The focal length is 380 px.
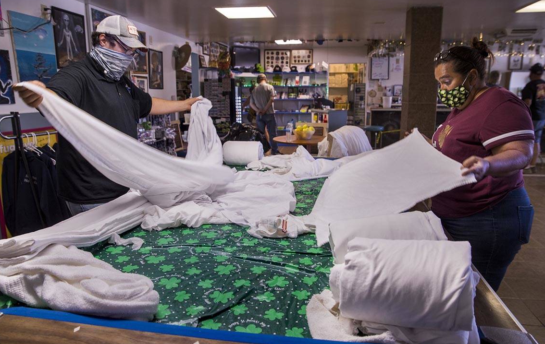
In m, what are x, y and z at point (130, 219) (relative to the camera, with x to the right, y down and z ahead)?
(-0.79, 0.27, 2.10)

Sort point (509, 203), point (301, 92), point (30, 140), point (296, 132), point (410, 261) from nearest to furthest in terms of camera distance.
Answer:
point (410, 261) → point (509, 203) → point (30, 140) → point (296, 132) → point (301, 92)

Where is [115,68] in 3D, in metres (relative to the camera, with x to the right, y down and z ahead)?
(-1.00, -0.66, 2.41)

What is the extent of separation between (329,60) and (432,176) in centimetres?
1051

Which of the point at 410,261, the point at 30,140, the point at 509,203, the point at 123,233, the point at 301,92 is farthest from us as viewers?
the point at 301,92

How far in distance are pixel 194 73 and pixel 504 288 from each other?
654 cm

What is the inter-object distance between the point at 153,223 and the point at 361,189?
1.17 meters

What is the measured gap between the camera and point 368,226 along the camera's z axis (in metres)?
1.53

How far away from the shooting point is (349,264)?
1.09 metres

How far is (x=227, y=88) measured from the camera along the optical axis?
28.7 ft

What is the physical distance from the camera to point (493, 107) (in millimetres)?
1516

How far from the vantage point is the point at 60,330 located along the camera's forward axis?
1.09m

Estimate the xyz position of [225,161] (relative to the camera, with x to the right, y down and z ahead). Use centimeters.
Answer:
(-51, -11, 409)

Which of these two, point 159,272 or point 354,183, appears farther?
point 354,183

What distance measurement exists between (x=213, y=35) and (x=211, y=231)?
19.7 feet

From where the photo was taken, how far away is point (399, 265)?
3.45 feet

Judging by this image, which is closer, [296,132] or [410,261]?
[410,261]

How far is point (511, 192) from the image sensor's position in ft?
5.17

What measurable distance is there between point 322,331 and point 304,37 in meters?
7.30

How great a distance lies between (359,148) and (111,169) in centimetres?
304

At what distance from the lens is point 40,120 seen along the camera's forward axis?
3.57 meters

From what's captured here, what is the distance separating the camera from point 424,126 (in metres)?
4.98

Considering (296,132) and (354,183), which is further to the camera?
(296,132)
